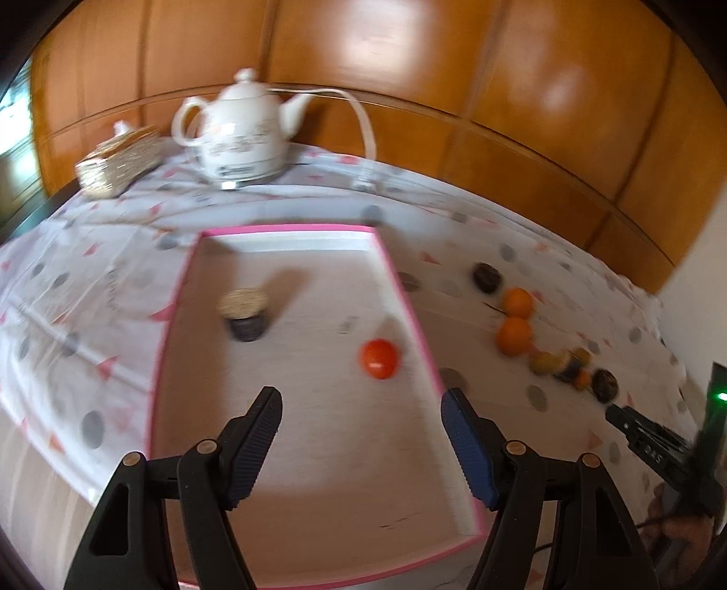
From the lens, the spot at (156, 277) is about twenty-three centimetres away.
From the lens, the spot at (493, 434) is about eight centimetres away.
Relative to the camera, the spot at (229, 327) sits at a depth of nineteen centimetres.
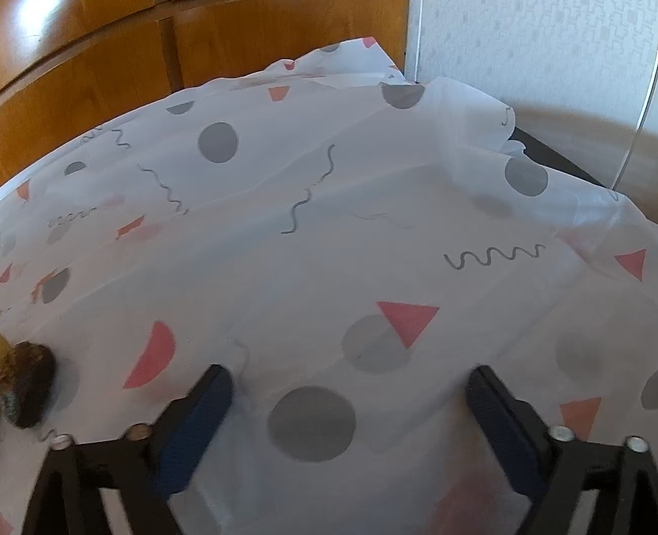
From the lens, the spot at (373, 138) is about nineteen centimetres away.
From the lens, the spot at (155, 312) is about fourteen centimetres away.
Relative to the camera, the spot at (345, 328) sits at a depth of thirteen centimetres.
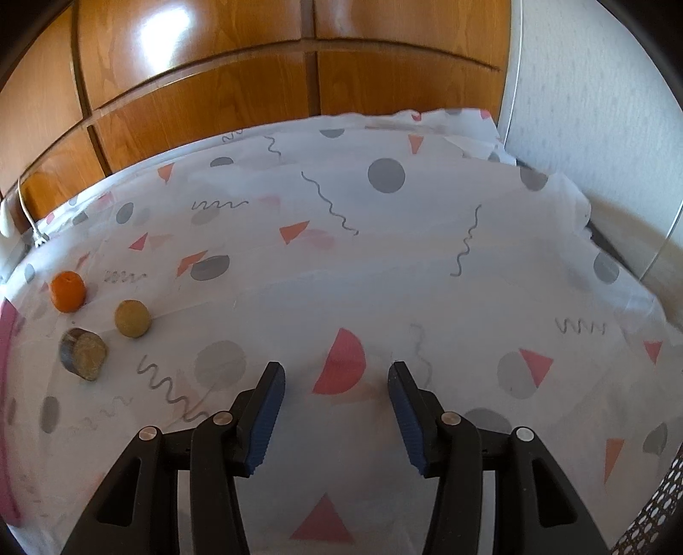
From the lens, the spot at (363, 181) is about twenty centimetres away.
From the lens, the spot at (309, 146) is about twenty-five centimetres away.
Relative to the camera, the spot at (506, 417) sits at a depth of ten centimetres.
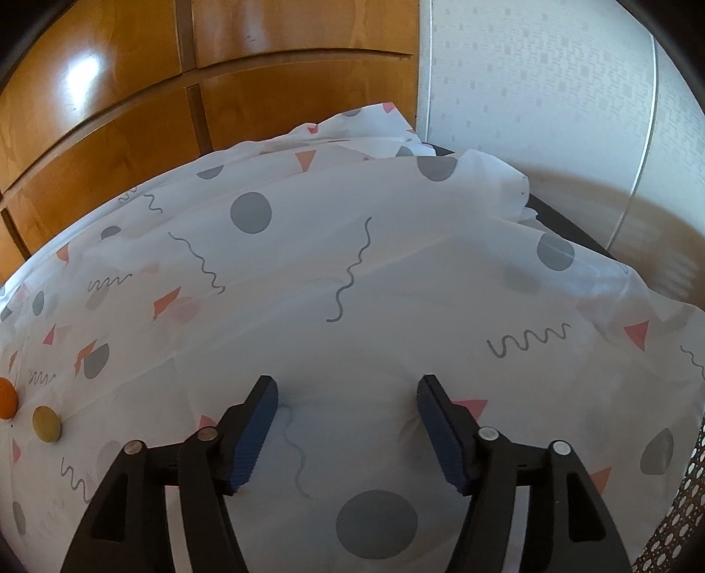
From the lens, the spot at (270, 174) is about twenty-four centimetres away.
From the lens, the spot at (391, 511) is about eight centimetres away.
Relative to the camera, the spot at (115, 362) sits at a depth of twelve centimetres.
